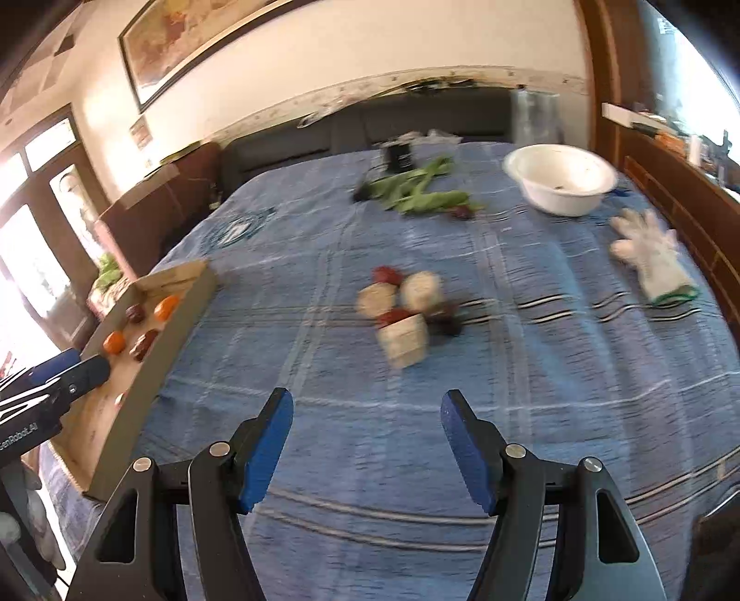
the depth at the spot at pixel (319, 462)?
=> 15.7 cm
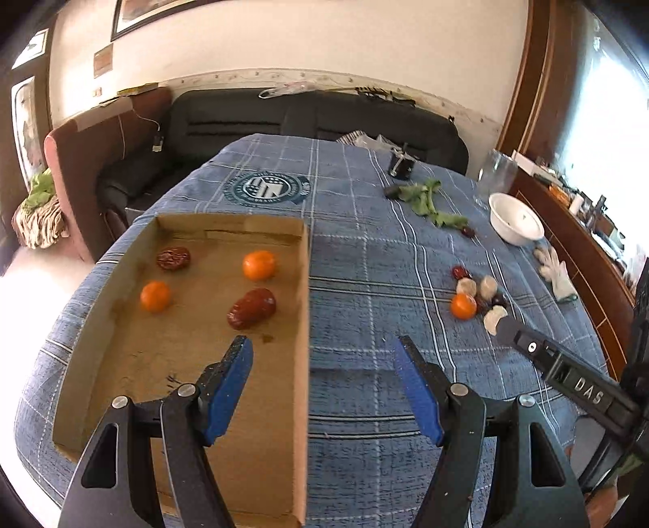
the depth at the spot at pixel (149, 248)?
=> 25.7 cm
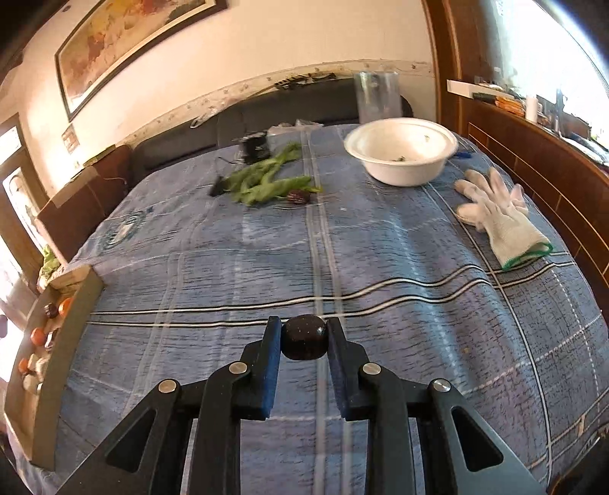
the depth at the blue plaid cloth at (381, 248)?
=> 18.9 cm
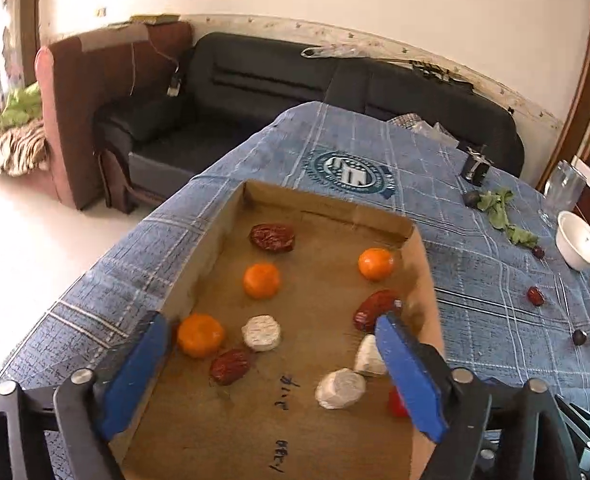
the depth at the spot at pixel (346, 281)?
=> 27.9 cm
